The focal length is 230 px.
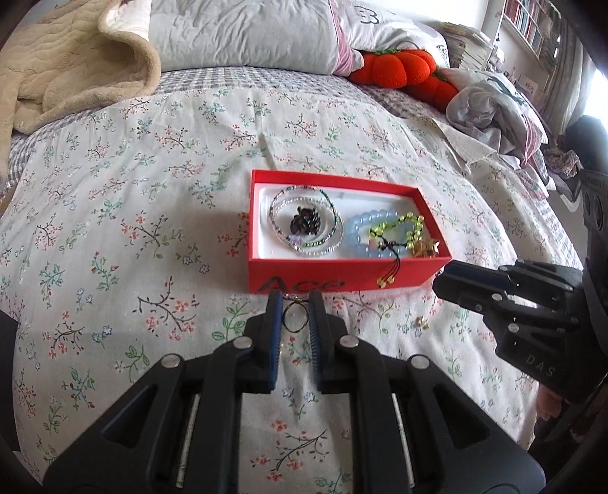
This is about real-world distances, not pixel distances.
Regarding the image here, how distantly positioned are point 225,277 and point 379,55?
0.859 m

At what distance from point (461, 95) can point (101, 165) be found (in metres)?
0.902

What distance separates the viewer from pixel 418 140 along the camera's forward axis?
44.9cm

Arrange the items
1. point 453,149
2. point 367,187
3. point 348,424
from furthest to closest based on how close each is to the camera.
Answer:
1. point 453,149
2. point 367,187
3. point 348,424

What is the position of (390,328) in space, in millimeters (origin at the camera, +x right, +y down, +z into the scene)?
(85, 79, 183)

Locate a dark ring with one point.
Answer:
(295,317)

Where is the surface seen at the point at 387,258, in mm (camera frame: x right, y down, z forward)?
(68, 14, 162)

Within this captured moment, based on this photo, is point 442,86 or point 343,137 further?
point 442,86

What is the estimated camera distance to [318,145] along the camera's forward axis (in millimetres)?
363

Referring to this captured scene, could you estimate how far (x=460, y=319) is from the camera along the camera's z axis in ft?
0.650

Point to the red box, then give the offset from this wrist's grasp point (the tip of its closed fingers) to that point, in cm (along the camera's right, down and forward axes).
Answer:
(342, 281), offset (3.9, -0.1, 5.3)

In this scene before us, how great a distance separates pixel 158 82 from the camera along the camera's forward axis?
31.9 centimetres

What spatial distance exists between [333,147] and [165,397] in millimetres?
390

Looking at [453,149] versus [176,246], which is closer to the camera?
[176,246]

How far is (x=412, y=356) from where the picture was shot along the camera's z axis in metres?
0.066

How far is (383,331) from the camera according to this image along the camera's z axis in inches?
7.13

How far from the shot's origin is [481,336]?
7.41 inches

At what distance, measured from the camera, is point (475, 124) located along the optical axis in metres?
0.495

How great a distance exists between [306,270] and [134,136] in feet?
1.214
